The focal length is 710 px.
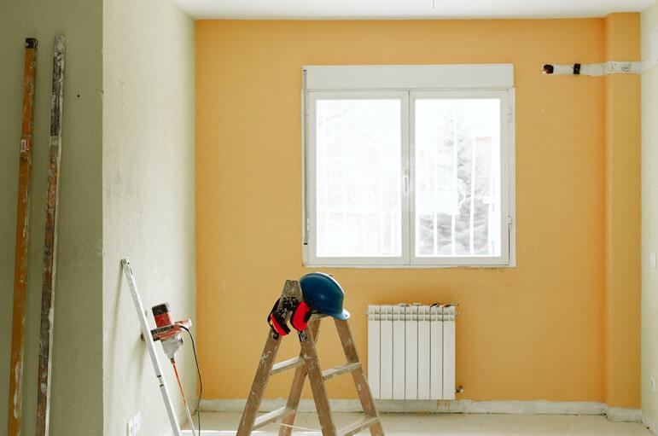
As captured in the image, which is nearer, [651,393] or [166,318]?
[166,318]

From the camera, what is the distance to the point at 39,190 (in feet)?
10.5

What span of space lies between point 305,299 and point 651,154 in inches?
106

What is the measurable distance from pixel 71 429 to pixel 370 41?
3.09 m

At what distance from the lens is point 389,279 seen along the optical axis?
489 centimetres

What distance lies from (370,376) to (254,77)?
2.19 m

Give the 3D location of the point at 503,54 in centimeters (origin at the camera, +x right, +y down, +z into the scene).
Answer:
(119, -112, 484)

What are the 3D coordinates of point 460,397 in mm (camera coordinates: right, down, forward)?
(907, 1236, 4887)

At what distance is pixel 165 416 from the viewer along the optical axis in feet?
13.5

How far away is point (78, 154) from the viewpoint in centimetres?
323

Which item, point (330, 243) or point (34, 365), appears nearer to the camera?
point (34, 365)

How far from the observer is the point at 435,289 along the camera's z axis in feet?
16.0

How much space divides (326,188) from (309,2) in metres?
1.24

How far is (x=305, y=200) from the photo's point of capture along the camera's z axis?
16.0ft

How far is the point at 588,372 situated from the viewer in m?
4.85

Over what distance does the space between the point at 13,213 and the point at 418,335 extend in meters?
2.68

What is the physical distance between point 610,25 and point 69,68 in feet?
11.3

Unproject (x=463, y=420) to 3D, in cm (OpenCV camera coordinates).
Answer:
(90, 136, 475)

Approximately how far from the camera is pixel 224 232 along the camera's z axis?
4.91 meters

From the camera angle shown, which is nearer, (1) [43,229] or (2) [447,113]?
(1) [43,229]

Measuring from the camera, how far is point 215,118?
4.90 metres
